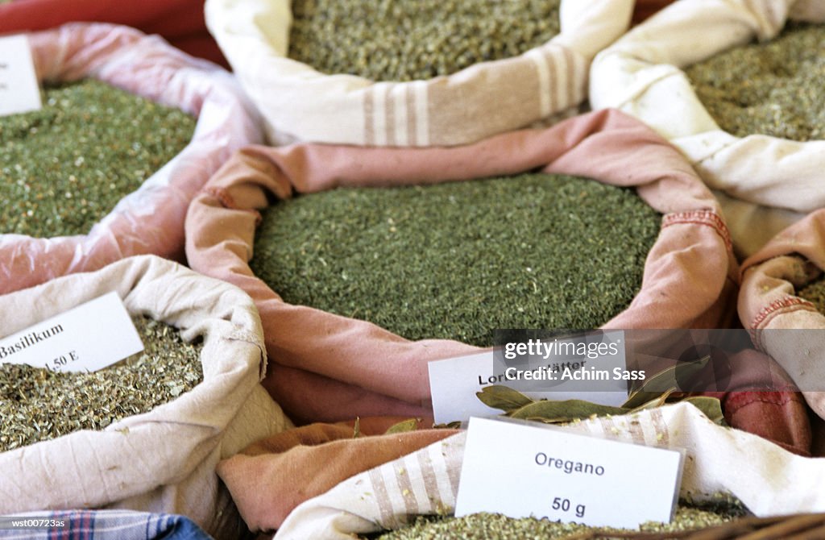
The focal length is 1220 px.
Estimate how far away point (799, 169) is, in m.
0.688
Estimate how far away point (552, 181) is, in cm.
74.3
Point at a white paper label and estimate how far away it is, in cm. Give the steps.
Position in the image: (564, 475)
Edge pixels: (462, 464), (678, 488)
Apparent size = sqrt((678 - 462)^2 + (488 - 464)^2) = 217 px
Actual size: about 9.8 cm
Depth = focal length * actual size / apparent size = 1220 * 9.8 / 217 = 55.1 cm
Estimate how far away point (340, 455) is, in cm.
58.0
